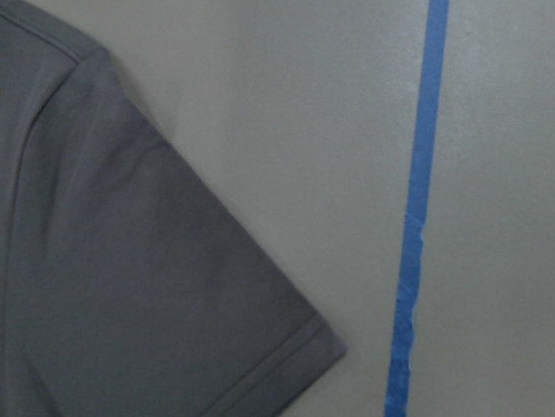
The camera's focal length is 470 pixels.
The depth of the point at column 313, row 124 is 245 millimeters.
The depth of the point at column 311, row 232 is 237 millimeters.
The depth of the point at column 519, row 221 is 222 millimeters.
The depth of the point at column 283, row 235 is 238 millimeters.
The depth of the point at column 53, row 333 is 248 millimeters.
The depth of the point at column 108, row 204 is 255 millimeters.
